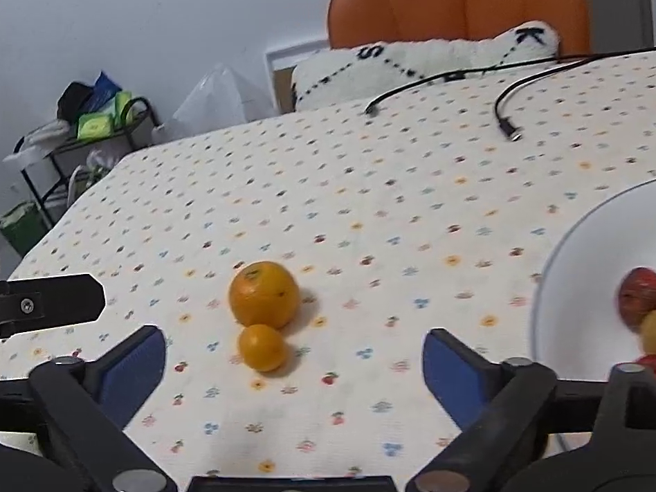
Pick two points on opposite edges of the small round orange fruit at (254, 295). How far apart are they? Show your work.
Actual size: about 3.8 cm
Endpoints: (228, 295), (299, 295)
Apparent size = 299 - 228 = 71 px
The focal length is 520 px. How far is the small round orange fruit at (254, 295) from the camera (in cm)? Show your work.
Depth = focal length * actual size / apparent size = 520 * 3.8 / 71 = 27.8 cm
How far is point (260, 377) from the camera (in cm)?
25.4
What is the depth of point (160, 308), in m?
0.33
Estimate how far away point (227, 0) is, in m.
1.69
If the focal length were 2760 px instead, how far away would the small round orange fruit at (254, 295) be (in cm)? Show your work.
Depth = focal length * actual size / apparent size = 2760 * 3.8 / 71 = 147.7 cm
